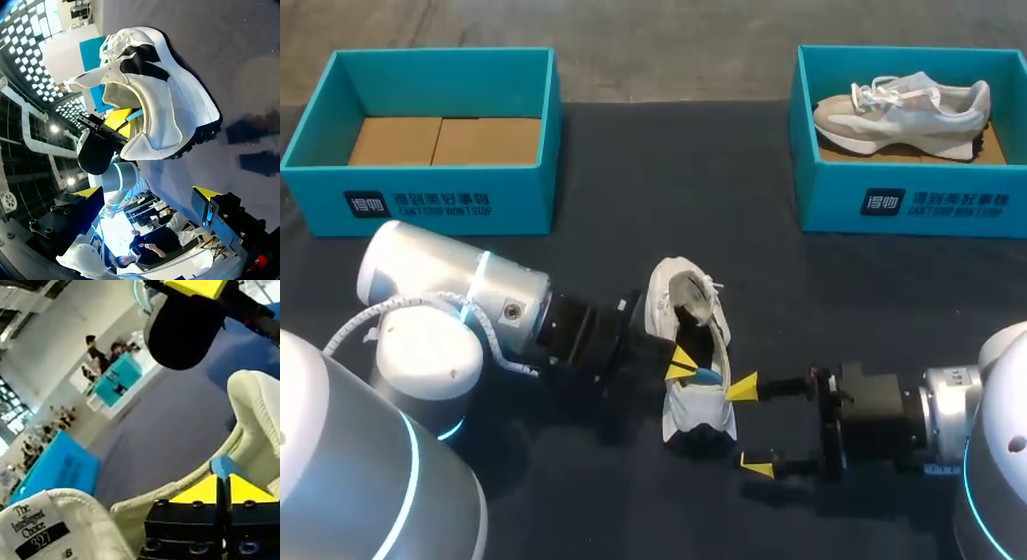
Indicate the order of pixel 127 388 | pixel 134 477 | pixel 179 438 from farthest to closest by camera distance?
pixel 127 388 > pixel 134 477 > pixel 179 438

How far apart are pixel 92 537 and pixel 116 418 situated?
0.803 m

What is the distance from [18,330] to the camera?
21.413 ft

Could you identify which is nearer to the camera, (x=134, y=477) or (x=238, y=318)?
(x=238, y=318)

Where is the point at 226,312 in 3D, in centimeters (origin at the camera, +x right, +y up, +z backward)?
(8.0, 10.4, -21.3)

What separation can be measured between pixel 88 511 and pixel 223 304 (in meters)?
0.202

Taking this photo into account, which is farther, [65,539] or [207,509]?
[65,539]

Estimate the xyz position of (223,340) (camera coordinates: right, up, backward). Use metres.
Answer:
(0.210, 0.203, -0.584)

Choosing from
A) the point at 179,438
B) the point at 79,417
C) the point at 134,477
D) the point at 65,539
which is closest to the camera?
the point at 65,539

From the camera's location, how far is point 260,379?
9.9 cm

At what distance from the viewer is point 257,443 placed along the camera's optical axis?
5.29 inches

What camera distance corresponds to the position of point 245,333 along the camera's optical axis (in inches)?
19.75

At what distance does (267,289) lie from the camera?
8.665ft

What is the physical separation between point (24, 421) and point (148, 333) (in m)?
8.103

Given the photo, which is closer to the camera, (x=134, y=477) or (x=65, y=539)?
(x=65, y=539)

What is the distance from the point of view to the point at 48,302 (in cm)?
620.6

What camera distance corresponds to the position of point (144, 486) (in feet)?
1.273

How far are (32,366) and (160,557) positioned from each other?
770.1 cm

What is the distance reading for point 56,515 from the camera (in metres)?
0.125

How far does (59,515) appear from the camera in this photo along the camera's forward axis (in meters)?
0.126

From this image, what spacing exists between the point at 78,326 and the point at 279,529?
23.029 ft

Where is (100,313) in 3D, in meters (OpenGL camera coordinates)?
(-1.189, 2.709, -6.180)

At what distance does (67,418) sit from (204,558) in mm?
7070
